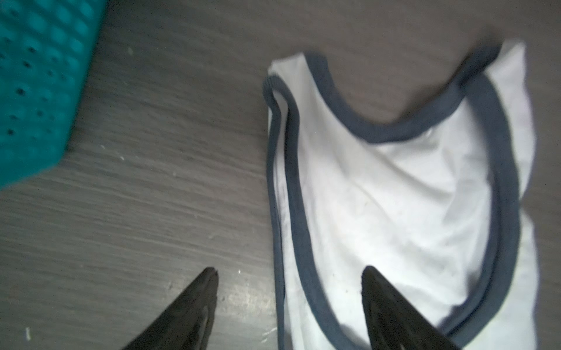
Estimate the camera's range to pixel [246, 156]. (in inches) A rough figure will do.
Around 6 in.
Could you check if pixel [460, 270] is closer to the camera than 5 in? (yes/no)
no
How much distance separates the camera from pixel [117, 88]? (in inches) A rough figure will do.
6 in, roughly.
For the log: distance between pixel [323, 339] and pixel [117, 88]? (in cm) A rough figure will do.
It's about 25 cm.
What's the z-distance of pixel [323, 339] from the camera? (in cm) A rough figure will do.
17 cm.
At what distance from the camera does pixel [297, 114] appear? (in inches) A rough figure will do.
About 6 in.
